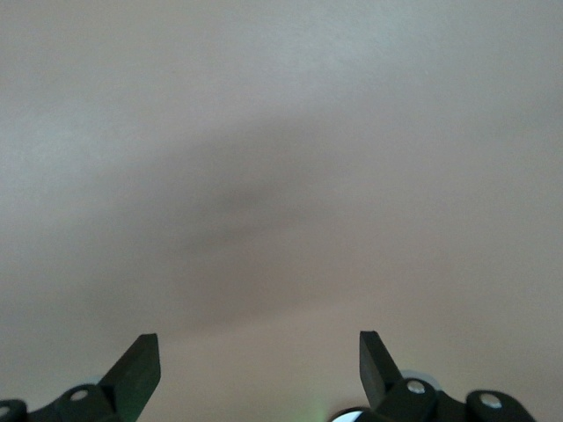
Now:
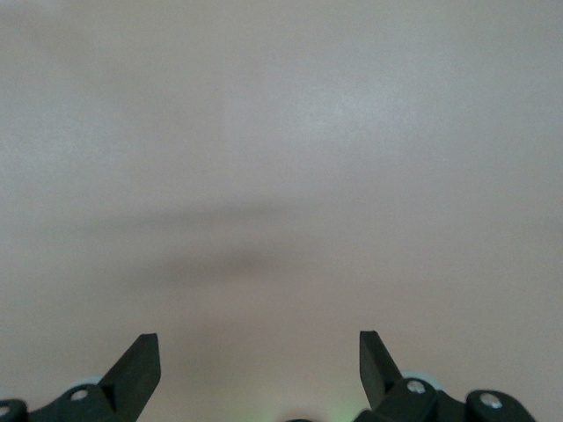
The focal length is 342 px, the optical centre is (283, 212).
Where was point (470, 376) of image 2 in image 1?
[539, 337]
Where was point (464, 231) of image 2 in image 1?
[517, 181]
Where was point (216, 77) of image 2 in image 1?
[167, 56]
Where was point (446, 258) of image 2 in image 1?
[498, 217]
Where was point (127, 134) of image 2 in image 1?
[83, 152]
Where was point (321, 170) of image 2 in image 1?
[326, 145]
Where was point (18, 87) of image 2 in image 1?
out of view
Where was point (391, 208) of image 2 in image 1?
[420, 172]
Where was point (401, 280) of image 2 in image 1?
[445, 252]
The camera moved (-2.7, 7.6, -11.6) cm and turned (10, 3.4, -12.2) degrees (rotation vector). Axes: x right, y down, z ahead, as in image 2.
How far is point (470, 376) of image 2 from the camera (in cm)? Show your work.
Same point in image 1: (539, 337)
Lens distortion: small
With the camera's turn undone = (539, 337) rotated by (-10, -3.4, 12.2) degrees = (492, 457)
Parallax in y = 457 - 376 = 81 px
Pixels from centre = 457 - 212 = 245 px
Depth = (focal length * move down - pixels from centre * move ahead) / parallax = (342 * 7.6 - 245 * (-11.6)) / 81 = (2599.2 - (-2842)) / 81 = 5441.2 / 81 = 67.2 cm
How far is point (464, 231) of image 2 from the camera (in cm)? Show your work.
Same point in image 1: (517, 181)
Lens distortion: small
With the camera's turn undone = (517, 181) rotated by (-10, -3.4, 12.2) degrees = (486, 287)
Parallax in y = 287 - 231 = 56 px
Pixels from centre = 287 - 212 = 75 px
Depth = (focal length * move down - pixels from centre * move ahead) / parallax = (342 * 7.6 - 75 * (-11.6)) / 56 = (2599.2 - (-870)) / 56 = 3469.2 / 56 = 61.9 cm
